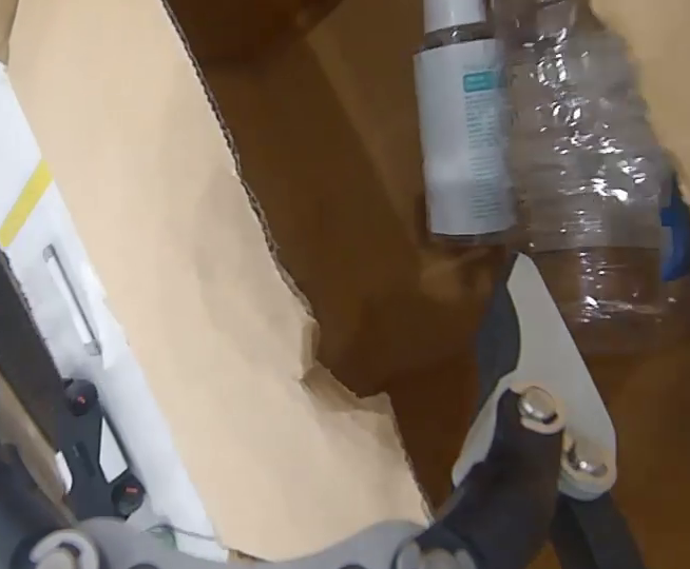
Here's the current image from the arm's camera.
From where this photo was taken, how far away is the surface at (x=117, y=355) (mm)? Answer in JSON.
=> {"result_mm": 1780}
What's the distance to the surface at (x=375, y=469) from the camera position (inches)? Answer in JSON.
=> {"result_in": 5.8}
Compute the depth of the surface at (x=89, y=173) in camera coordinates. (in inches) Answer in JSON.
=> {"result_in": 7.2}
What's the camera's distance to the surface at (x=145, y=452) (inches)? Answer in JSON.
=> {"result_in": 74.1}
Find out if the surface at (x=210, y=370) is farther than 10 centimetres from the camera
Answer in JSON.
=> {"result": true}
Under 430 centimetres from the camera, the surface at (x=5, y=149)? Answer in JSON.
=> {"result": true}
